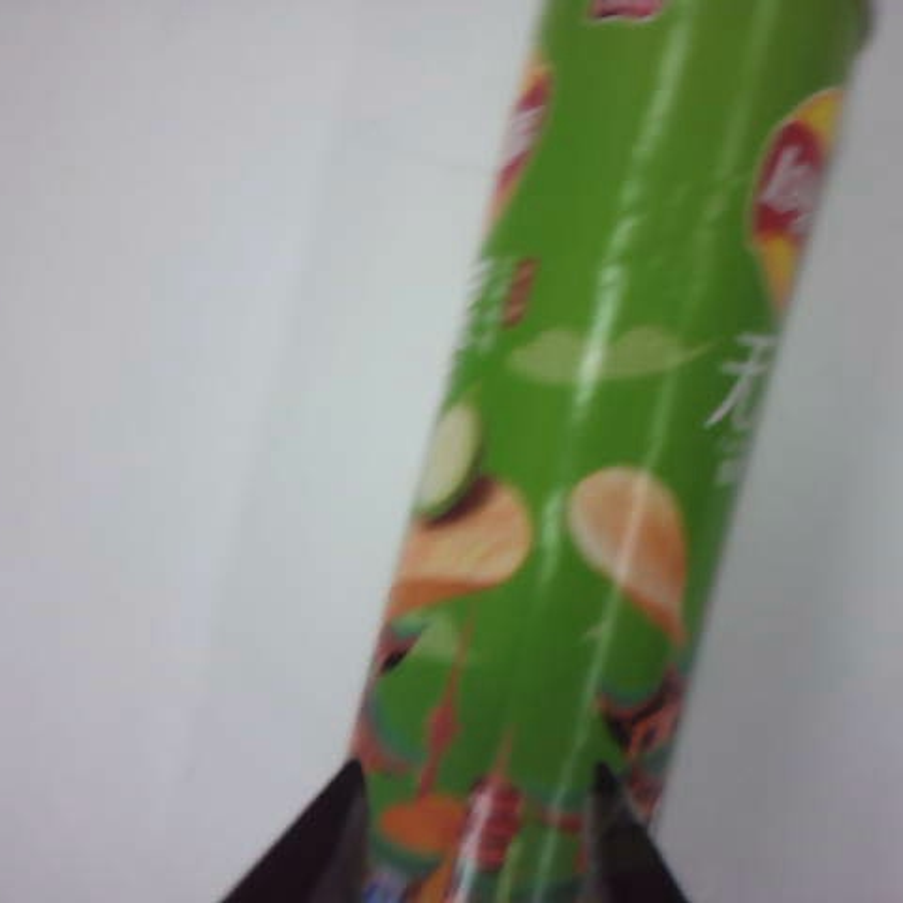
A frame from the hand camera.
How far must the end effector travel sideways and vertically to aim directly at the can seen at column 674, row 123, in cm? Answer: Right 3.0 cm, up 5.6 cm.
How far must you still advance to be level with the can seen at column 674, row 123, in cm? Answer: 10.2 cm.
